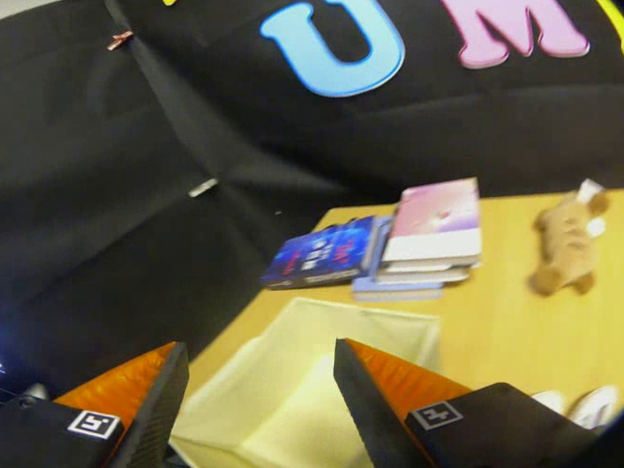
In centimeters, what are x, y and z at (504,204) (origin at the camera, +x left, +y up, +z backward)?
(-44.8, 6.9, -60.8)

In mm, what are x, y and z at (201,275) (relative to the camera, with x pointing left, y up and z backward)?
(348, -155, -928)

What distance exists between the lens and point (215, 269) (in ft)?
3.166

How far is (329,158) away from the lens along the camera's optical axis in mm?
835

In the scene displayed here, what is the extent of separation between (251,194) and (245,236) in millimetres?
171

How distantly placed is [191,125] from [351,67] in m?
0.562

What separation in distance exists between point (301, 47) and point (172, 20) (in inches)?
18.39

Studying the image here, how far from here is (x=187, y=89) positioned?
0.839m

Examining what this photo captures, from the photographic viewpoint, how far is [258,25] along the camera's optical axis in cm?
60.3

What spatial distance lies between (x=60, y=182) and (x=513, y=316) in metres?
1.088

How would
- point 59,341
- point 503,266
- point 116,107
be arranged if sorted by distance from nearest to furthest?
point 503,266
point 59,341
point 116,107

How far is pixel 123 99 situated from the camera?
77.4 centimetres

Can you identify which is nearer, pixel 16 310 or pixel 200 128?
pixel 16 310

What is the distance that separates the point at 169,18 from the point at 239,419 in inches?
45.58

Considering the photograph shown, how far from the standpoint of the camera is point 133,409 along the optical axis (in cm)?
7.3

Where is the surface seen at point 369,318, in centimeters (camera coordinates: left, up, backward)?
(-6.6, -10.7, -32.8)

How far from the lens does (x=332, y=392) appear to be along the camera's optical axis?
0.392 m

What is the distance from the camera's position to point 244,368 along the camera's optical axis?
335mm

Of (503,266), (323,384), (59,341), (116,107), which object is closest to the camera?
(323,384)

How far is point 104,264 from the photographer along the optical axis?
72.8 centimetres

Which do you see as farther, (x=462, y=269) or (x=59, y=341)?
(x=59, y=341)

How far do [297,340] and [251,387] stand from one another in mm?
96

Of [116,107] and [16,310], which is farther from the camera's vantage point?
[116,107]
